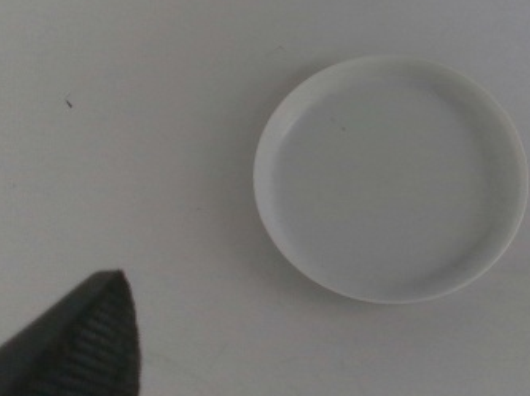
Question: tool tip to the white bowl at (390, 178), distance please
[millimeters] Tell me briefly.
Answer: Estimated at 398 mm.

